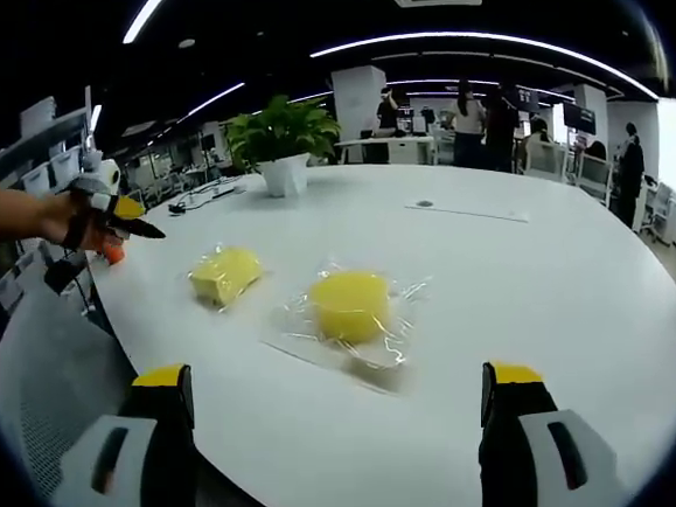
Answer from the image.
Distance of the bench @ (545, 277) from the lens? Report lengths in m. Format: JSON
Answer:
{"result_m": 0.260}
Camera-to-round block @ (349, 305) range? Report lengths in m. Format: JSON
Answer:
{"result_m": 0.226}
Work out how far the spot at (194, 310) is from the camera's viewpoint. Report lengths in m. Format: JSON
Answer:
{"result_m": 0.307}
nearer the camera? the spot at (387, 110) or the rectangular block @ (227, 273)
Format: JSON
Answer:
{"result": "rectangular block @ (227, 273)"}
